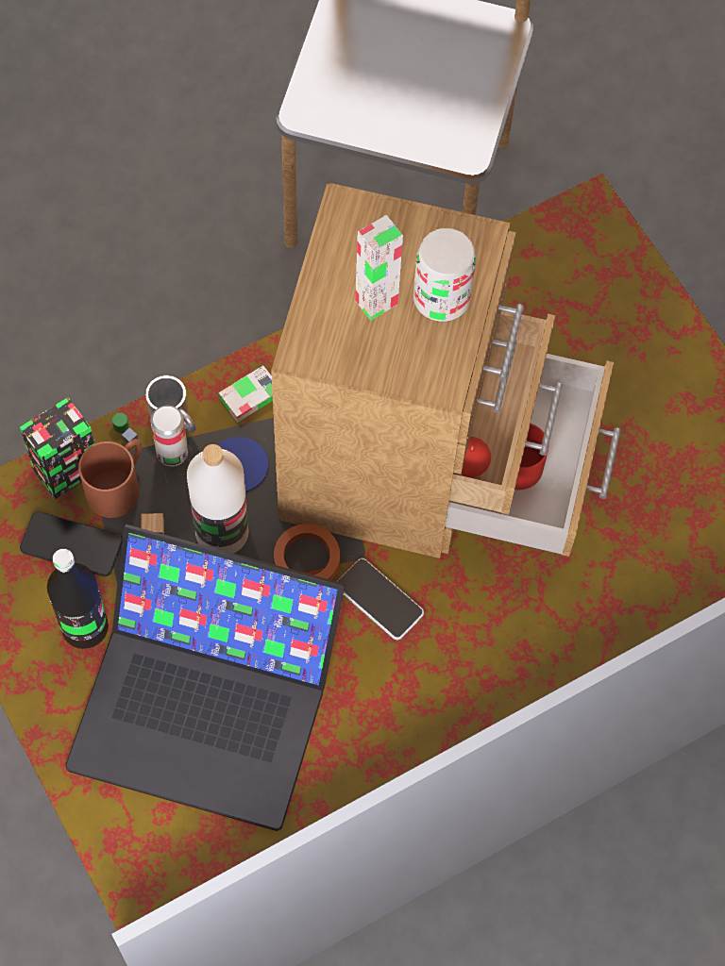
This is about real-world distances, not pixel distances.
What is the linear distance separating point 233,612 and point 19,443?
1.178 m

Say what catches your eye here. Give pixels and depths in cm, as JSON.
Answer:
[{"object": "bottle", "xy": [218, 499], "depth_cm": 306.2}, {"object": "mug", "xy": [110, 477], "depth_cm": 332.4}]

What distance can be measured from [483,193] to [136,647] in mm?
1642

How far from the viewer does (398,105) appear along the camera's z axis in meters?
3.956

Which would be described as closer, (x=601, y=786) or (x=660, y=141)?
(x=601, y=786)

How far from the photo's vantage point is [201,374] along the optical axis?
11.187 ft

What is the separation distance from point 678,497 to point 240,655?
781 mm

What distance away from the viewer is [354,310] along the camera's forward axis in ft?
9.337

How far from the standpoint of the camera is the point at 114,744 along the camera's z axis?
3.134 metres

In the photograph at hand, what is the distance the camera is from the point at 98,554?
10.709 feet

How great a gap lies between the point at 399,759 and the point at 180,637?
39.9 cm

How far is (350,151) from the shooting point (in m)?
3.925

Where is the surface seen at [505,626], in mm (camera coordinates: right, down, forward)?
(232, 234, 3238)

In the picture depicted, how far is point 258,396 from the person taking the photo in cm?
337.1

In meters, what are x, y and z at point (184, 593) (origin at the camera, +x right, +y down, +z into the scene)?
(-0.279, 0.174, 3.128)

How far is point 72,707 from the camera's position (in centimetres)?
316.9

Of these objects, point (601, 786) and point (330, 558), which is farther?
point (601, 786)

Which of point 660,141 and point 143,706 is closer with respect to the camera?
point 143,706
